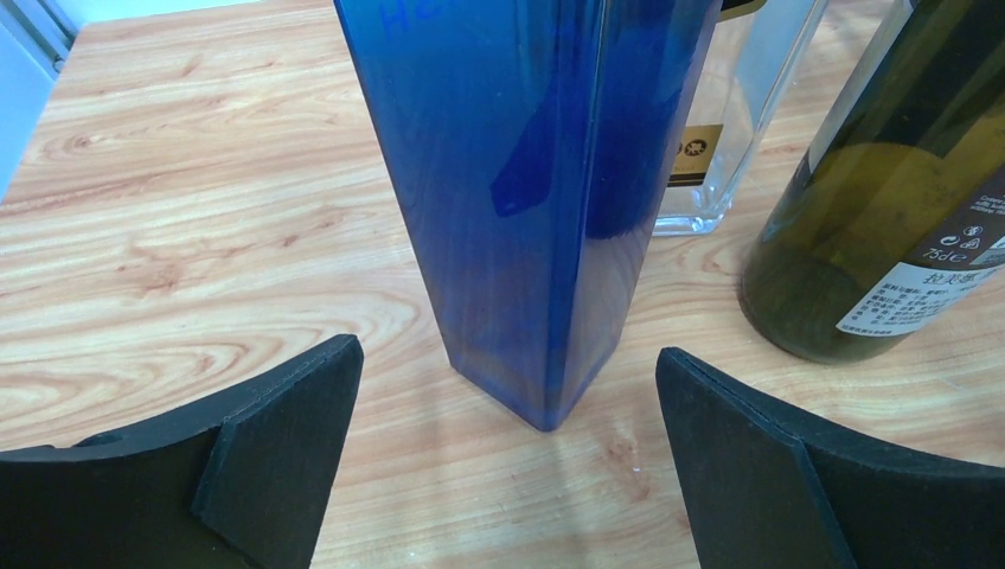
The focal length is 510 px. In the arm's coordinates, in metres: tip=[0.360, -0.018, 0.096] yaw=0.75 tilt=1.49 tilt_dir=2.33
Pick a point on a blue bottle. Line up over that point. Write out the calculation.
Blue bottle: at (533, 178)
Spot straight below the gripper: (523, 448)
Gap right in the picture ≈ 0.010 m
Gap up in the picture ≈ 0.003 m
Picture right, in the arm's axes = (cos(yaw), sin(yaw)) = (cos(0.75), sin(0.75)) = (0.732, 0.682)
Picture up, in the arm's axes = (-sin(yaw), cos(yaw)) = (-0.682, 0.732)
Move = gap right × picture right + gap up × picture up = 0.010 × (0.732, 0.682) + 0.003 × (-0.682, 0.732) = (0.005, 0.009) m
Target = tip + move = (0.360, -0.018) + (0.005, 0.009) = (0.365, -0.009) m
Length of the move = √(0.005² + 0.009²) = 0.010 m
Lined up before moving (within 0.02 m)? 0.010 < 0.02, so yes
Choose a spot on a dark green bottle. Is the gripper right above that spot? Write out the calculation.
Dark green bottle: at (889, 202)
Spot straight below the gripper: (523, 448)
Gap right in the picture ≈ 0.118 m
Gap up in the picture ≈ 0.043 m
Picture right, in the arm's axes = (cos(yaw), sin(yaw)) = (cos(0.75), sin(0.75)) = (0.732, 0.682)
Picture up, in the arm's axes = (-sin(yaw), cos(yaw)) = (-0.682, 0.732)
Move = gap right × picture right + gap up × picture up = 0.118 × (0.732, 0.682) + 0.043 × (-0.682, 0.732) = (0.057, 0.112) m
Target = tip + move = (0.360, -0.018) + (0.057, 0.112) = (0.417, 0.094) m
Length of the move = √(0.057² + 0.112²) = 0.126 m
Lined up (within 0.02 m)? 0.126 ≥ 0.02, so no
